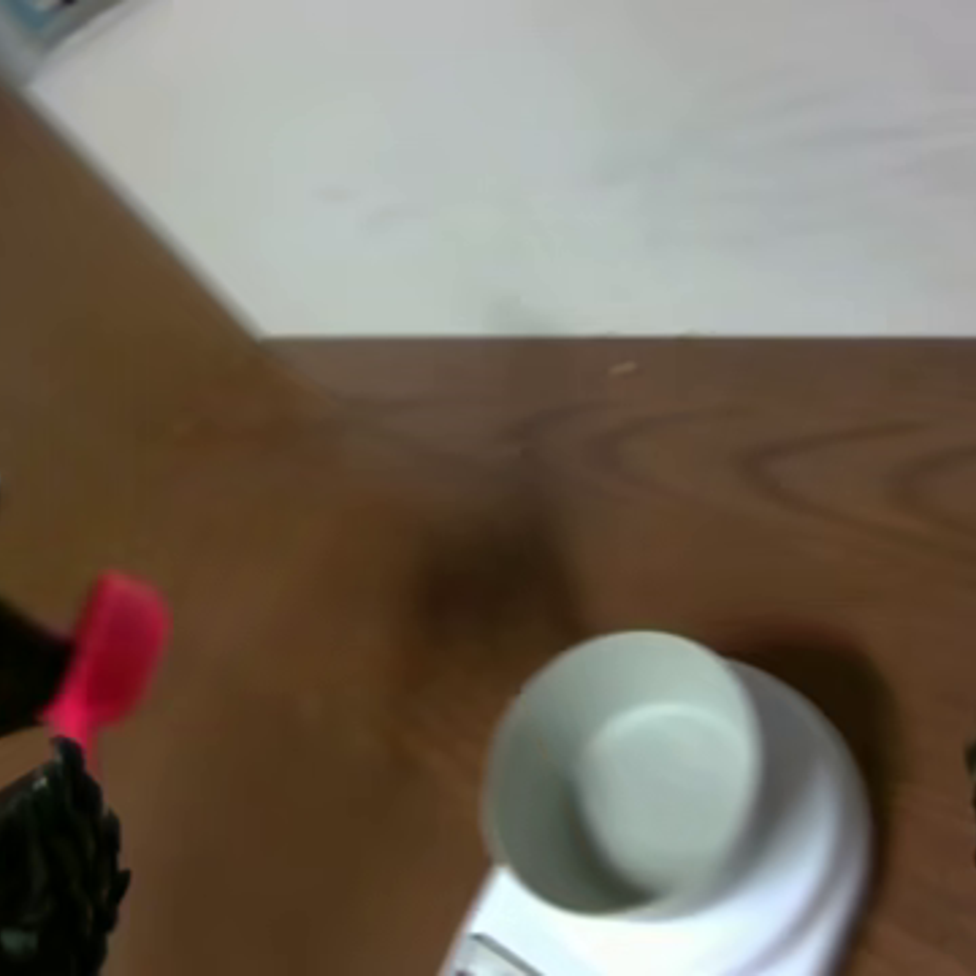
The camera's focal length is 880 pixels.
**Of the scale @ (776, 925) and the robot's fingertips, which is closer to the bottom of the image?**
The scale @ (776, 925).

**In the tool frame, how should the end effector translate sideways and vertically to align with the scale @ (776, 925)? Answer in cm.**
Right: 9.8 centimeters and down: 21.6 centimeters.

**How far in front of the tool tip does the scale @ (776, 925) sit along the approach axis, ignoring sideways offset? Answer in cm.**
Approx. 15.9 centimeters.

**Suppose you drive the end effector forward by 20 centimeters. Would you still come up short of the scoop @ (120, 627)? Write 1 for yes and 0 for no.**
1

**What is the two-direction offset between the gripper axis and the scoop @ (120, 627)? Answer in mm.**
Left: 167 millimeters and down: 137 millimeters.

